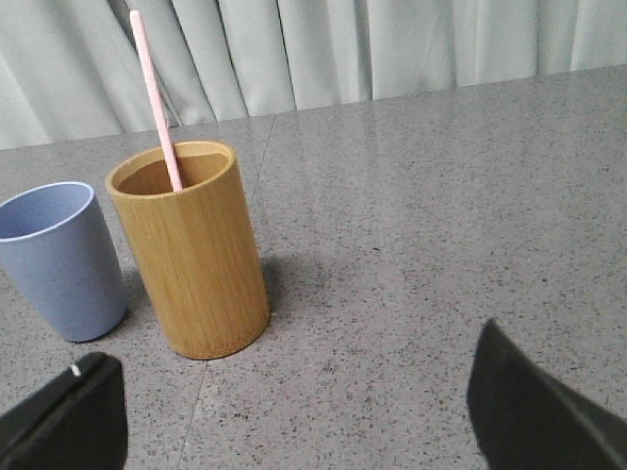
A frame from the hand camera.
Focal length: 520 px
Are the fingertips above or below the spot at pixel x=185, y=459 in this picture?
In the picture, the fingertips are above the spot at pixel x=185, y=459.
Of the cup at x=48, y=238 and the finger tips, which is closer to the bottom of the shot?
The finger tips are nearer the bottom of the shot than the cup at x=48, y=238.
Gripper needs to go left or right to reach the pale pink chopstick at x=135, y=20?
Hmm, left.
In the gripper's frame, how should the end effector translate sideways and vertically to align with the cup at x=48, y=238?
It's 15.5 cm to the left and 4.5 cm down.
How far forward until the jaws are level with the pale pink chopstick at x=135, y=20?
That'd be 25.9 cm.
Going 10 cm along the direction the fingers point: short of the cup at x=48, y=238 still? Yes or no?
yes
